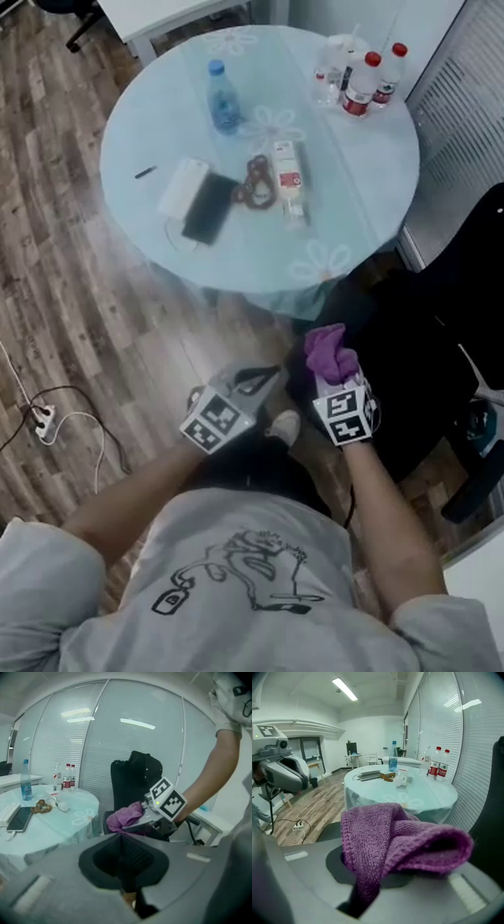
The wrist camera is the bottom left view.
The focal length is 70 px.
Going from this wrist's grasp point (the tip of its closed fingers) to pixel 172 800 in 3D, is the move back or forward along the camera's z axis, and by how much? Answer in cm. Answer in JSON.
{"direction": "forward", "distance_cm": 4.6}

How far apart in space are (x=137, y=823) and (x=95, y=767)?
0.761 meters

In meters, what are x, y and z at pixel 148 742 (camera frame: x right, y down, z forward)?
(0.255, -0.601, 0.685)

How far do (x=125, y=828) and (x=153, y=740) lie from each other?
2.990ft

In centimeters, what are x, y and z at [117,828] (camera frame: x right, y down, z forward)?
(-2.4, 9.6, 22.1)

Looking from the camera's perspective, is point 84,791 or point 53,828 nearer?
point 53,828

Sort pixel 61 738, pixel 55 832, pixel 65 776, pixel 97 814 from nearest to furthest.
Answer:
pixel 55 832 < pixel 97 814 < pixel 65 776 < pixel 61 738

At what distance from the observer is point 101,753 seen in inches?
27.25

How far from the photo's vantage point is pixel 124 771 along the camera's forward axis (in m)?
0.548

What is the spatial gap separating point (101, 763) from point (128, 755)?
1.012 ft

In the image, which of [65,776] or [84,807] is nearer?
[84,807]

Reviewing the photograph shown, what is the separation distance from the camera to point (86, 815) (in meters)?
0.310

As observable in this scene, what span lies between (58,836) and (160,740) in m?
1.108

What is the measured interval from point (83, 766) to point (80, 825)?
2.374ft

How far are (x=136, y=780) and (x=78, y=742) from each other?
0.784 metres

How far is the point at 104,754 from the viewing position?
69.8cm

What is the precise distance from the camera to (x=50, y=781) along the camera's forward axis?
0.716 m

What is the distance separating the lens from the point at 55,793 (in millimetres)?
285

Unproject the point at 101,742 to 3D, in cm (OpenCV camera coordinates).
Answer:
(-24.2, -60.2, 65.5)

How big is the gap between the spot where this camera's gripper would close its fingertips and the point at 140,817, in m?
0.116

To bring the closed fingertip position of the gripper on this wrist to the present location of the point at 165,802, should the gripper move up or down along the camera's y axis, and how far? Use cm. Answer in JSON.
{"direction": "up", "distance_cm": 4.2}

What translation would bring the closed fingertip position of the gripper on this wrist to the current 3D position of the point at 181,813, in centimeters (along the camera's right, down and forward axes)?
(16.0, -1.0, 7.2)

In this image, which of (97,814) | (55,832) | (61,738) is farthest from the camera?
(61,738)

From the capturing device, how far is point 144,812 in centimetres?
22.6

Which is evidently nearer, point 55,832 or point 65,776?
point 55,832

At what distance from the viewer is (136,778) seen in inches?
23.18

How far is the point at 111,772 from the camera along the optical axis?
556 mm
